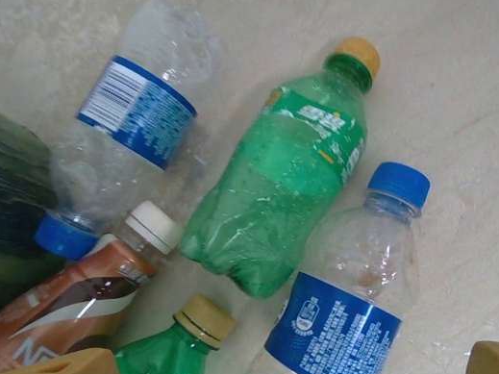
Which half of the photo could be discarded by mistake without losing the brown plastic bottle at [63, 304], left or right?
=> right
If you index the photo as a matrix with rows counted from the top, does the green plastic bottle at [280, 179] sit in an earlier row than the brown plastic bottle at [63, 304]?
=> yes
If you stood facing the lens, would the green plastic bottle at [280, 179] be on your right compared to the brown plastic bottle at [63, 304]?
=> no
